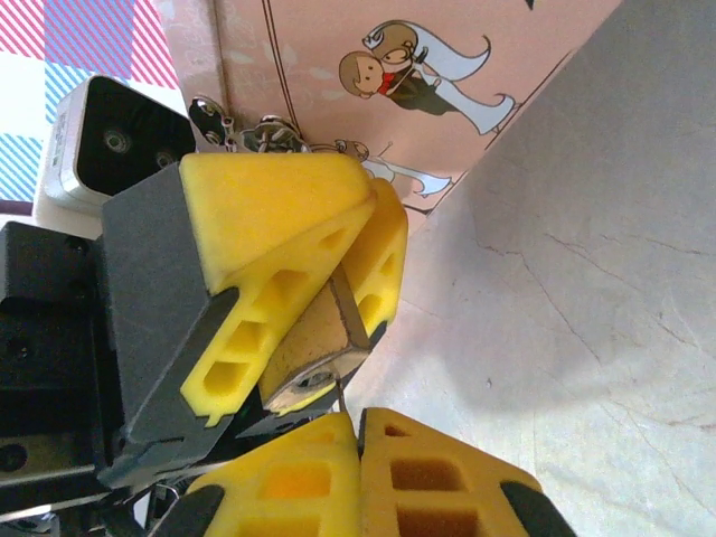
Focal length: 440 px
padlock in view	Yes.
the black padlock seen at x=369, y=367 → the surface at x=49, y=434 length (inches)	Not in the image.
